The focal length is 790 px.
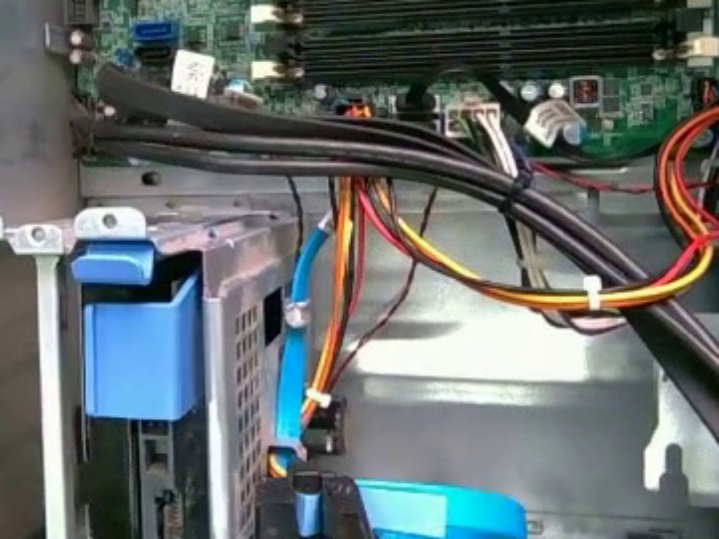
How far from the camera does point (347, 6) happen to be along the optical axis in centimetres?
29.2

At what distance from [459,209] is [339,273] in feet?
0.277

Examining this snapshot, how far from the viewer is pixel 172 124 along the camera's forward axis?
0.807ft

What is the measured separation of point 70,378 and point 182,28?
6.77 inches

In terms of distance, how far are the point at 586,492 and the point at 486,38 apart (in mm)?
179

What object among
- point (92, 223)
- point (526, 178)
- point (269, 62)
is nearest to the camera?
point (92, 223)

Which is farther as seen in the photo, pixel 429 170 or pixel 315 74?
pixel 315 74

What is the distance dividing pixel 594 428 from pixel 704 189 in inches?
4.01

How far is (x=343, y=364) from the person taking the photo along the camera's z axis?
0.313m

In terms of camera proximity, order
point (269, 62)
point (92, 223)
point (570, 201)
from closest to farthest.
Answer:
point (92, 223) → point (269, 62) → point (570, 201)

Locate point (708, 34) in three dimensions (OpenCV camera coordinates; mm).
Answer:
(116, -79, 272)

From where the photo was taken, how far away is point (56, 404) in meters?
0.181

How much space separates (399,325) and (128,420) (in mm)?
163

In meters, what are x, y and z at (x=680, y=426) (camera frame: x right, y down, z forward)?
(0.098, 0.048, 0.262)

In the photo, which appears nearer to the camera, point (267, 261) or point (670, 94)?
point (267, 261)

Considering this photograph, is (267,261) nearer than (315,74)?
Yes

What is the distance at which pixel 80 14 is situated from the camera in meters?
0.302

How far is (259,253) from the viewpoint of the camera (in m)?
0.232

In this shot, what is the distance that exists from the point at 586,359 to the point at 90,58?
0.756 ft

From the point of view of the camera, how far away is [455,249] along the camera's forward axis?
323 millimetres

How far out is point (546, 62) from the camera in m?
0.285

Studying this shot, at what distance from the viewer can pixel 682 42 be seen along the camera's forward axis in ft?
0.897

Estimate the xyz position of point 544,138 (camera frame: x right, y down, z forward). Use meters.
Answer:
(0.064, -0.047, 0.283)
